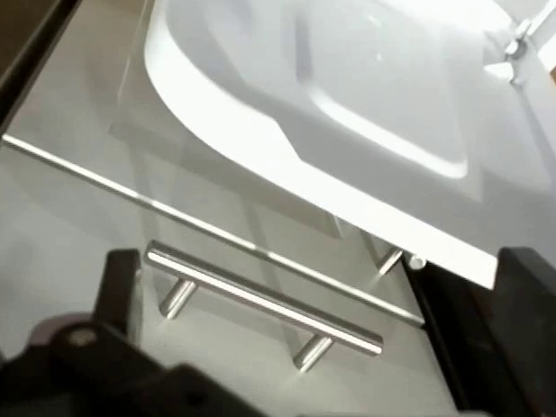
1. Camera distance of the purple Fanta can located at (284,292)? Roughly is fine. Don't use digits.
can't see any purple Fanta can
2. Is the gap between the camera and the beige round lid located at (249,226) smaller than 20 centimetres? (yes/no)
not in this picture
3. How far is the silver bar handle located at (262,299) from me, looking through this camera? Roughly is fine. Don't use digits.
thirty-one centimetres
